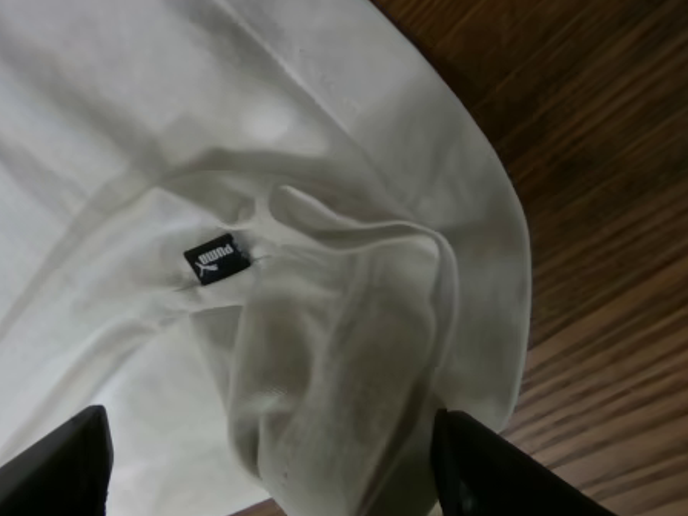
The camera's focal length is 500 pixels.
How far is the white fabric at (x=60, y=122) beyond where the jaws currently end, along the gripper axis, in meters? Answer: 0.104 m
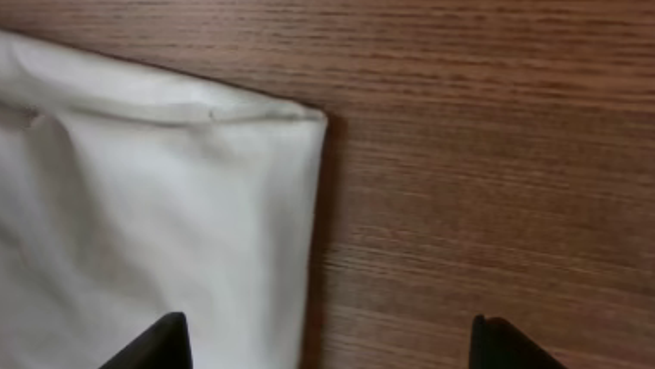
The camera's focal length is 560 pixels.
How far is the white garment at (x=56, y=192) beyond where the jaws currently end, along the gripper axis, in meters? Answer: 0.129 m
